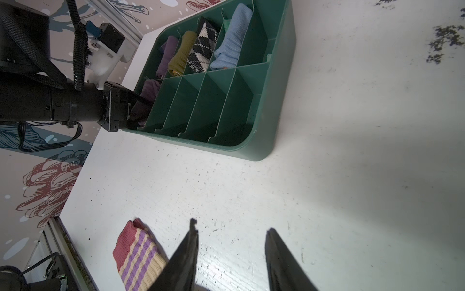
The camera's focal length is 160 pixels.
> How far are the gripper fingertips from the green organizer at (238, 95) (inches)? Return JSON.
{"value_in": 7.4}
